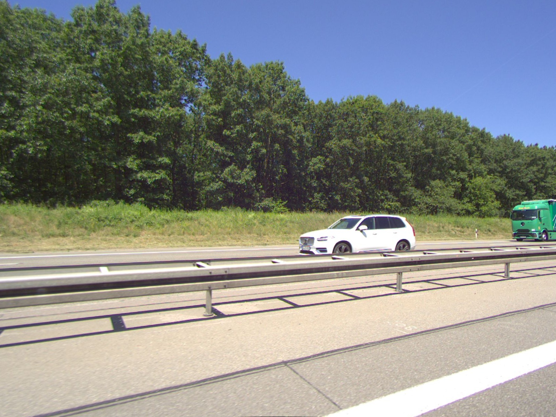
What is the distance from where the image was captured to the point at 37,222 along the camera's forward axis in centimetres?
2176

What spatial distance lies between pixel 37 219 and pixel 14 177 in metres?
12.6

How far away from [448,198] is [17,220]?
52.6 m

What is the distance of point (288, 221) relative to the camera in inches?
1215

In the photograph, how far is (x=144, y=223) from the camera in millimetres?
24768

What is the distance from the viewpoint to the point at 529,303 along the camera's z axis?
588 centimetres

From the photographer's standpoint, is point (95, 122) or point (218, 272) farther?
point (95, 122)

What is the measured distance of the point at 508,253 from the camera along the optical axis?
8.49 m

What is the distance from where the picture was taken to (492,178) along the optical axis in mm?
65068

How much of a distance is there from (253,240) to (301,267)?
20352 mm

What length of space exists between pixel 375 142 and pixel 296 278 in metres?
49.3

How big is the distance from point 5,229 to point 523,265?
25.5 metres

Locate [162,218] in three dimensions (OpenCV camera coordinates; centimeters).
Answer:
(-867, 68, 2582)

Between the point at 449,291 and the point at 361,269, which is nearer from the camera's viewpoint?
the point at 361,269

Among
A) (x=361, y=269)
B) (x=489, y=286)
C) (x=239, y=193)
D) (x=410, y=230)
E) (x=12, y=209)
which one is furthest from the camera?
(x=239, y=193)

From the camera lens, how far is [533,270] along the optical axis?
9.60 metres

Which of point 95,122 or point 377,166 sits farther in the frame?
point 377,166

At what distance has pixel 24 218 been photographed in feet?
71.1

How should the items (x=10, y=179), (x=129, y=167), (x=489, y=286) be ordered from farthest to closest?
(x=129, y=167)
(x=10, y=179)
(x=489, y=286)

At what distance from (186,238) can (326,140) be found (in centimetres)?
2806

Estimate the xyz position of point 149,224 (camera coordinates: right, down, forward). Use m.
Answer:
(-9.18, 1.11, 24.48)

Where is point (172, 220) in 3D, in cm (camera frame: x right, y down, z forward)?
(-796, 88, 2593)

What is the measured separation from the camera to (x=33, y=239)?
2005 centimetres
